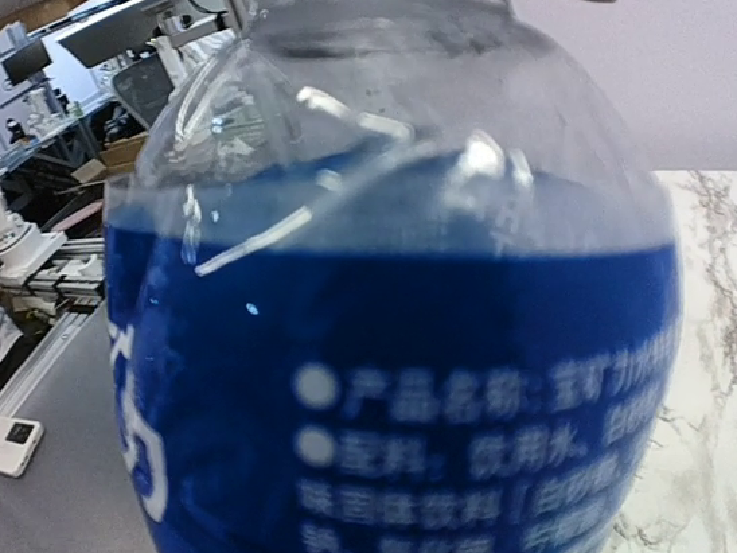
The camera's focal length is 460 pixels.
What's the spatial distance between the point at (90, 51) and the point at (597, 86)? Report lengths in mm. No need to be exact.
924 millimeters.
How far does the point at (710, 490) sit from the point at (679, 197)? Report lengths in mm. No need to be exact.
388 millimeters.
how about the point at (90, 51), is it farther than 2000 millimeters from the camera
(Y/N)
N.
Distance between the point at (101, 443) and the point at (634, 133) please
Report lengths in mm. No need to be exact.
787 millimeters.
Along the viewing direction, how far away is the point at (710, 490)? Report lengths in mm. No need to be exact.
249 millimeters.
